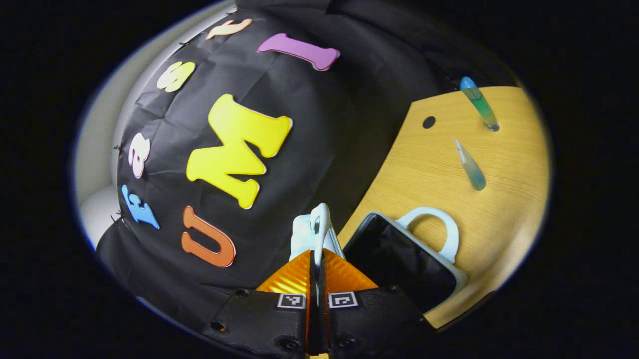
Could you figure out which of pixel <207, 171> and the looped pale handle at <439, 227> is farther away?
pixel <207, 171>
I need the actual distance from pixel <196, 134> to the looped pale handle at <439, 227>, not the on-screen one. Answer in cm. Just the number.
72.2
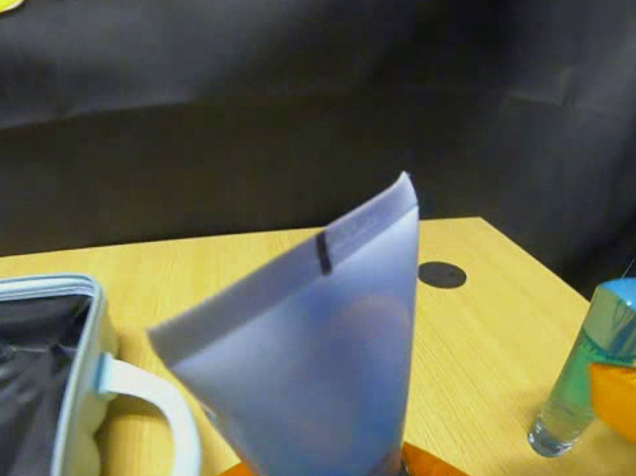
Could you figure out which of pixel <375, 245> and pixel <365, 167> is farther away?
pixel <365, 167>
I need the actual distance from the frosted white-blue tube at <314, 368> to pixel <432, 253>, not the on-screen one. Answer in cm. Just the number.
40.7
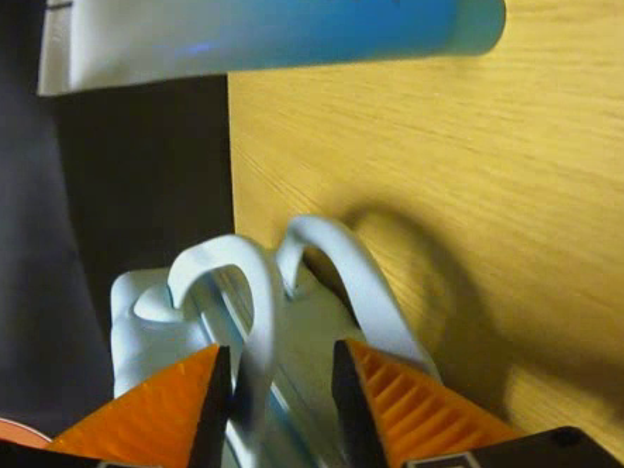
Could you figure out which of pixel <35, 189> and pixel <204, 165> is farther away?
pixel <204, 165>
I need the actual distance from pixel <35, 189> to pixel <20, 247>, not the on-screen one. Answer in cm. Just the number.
7.5
